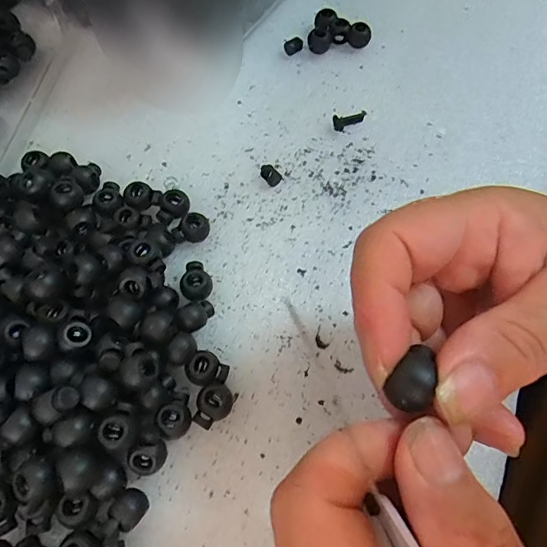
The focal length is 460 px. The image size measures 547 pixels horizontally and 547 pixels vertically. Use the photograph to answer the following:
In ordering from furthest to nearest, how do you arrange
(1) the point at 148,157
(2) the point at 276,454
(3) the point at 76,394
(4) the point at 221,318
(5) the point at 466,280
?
(1) the point at 148,157, (4) the point at 221,318, (2) the point at 276,454, (3) the point at 76,394, (5) the point at 466,280

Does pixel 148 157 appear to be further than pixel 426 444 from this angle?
Yes

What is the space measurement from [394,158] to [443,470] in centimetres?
19.8

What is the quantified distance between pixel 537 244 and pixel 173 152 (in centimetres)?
20.1

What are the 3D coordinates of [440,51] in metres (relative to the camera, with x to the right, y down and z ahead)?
(0.112, -0.148, 0.305)

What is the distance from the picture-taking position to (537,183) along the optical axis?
26.7cm

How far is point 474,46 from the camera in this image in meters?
0.31

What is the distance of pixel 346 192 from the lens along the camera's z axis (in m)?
0.26

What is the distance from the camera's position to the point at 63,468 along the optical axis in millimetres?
172

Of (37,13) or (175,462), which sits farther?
(37,13)

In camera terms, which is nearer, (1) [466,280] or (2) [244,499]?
(1) [466,280]

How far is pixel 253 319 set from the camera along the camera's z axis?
228 millimetres

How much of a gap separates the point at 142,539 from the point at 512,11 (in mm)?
391

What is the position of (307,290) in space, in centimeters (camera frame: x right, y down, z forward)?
(1.8, 0.9, 23.5)

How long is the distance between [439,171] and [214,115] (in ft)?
0.46

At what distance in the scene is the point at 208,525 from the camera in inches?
7.44

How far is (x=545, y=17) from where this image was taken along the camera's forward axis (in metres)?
0.32

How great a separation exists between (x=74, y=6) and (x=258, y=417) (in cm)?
27.9

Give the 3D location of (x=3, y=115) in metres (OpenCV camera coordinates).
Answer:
(-0.161, -0.094, 0.272)

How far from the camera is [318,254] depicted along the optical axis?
24.4cm

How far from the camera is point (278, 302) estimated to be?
0.761 ft

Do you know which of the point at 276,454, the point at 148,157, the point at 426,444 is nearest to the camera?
the point at 426,444

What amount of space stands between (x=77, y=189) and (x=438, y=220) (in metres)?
0.18
